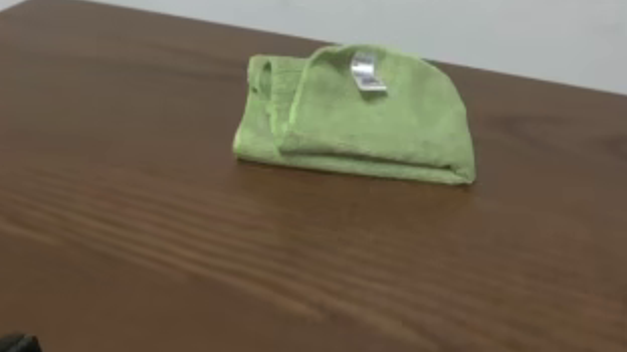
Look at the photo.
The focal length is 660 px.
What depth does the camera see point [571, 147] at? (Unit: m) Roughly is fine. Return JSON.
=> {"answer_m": 0.50}
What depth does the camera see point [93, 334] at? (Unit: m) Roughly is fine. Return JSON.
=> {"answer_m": 0.33}
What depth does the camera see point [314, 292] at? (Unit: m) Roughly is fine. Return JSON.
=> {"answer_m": 0.36}
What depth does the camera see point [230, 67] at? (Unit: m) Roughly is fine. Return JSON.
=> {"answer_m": 0.60}
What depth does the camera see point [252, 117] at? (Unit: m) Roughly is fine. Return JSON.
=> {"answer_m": 0.47}
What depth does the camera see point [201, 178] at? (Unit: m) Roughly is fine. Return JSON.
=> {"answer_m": 0.45}
